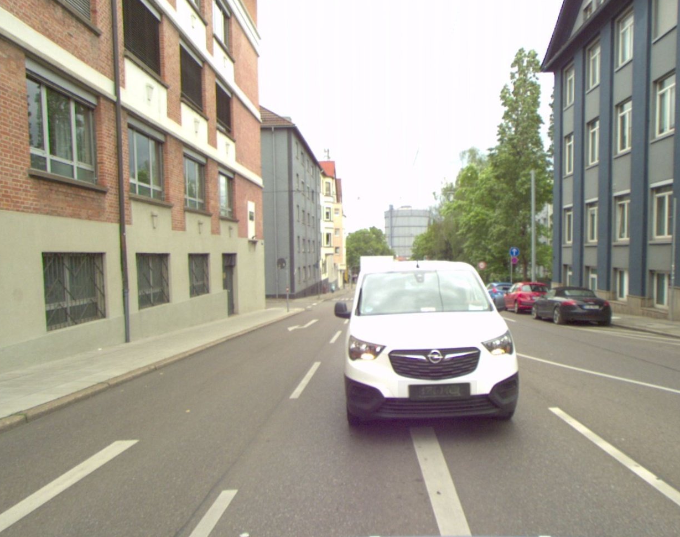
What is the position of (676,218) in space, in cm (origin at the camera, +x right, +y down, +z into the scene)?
(1133, -165, 1615)

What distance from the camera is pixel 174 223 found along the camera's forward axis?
659 inches

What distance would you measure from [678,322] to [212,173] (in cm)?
1802

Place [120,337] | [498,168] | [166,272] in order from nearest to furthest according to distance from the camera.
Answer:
[120,337], [166,272], [498,168]

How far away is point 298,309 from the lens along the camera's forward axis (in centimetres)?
3008

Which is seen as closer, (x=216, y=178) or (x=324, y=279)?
(x=216, y=178)

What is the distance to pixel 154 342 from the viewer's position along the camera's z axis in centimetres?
1432

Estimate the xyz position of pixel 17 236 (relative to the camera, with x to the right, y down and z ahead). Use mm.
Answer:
(-5777, -556, 9599)

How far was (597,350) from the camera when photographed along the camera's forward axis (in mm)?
11314

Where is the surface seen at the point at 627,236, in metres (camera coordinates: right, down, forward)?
(12.24, -1.33, 20.56)

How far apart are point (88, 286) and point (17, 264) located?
2465 mm

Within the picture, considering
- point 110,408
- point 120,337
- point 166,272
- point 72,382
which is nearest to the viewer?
point 110,408

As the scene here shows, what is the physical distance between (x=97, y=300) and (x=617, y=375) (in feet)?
37.2

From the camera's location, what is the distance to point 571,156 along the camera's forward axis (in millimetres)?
27380

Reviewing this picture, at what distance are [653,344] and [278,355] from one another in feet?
31.5

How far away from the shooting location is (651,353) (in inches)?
424

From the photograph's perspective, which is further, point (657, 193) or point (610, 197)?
point (610, 197)

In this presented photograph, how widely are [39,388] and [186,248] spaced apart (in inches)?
375

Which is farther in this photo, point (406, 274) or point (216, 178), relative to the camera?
point (216, 178)

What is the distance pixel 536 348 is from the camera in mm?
11485

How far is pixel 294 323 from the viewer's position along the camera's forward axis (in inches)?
839

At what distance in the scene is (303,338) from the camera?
1550cm

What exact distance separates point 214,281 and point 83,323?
8860mm
